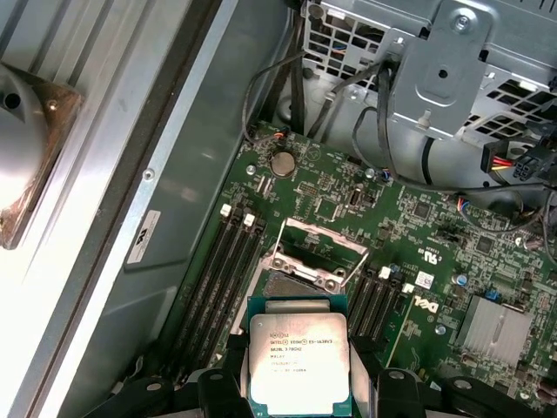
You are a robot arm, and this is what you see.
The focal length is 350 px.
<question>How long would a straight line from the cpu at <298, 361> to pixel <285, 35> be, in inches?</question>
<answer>10.4 inches</answer>
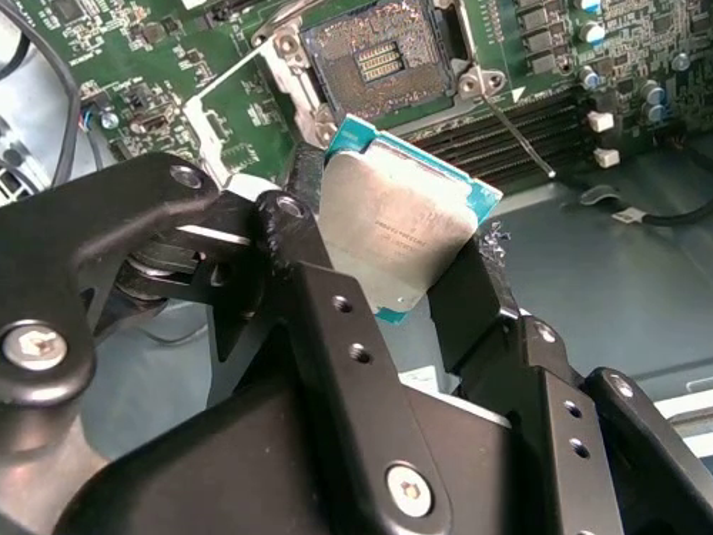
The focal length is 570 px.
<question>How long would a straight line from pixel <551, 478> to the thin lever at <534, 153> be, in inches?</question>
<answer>9.2 inches</answer>
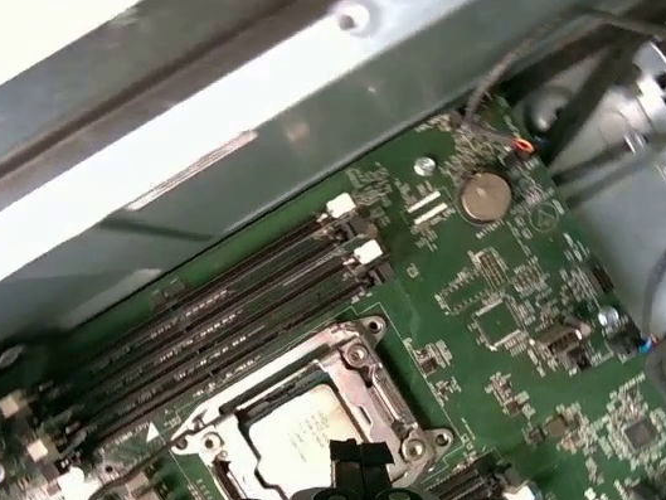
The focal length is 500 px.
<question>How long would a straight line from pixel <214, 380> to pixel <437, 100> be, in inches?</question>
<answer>5.7 inches</answer>
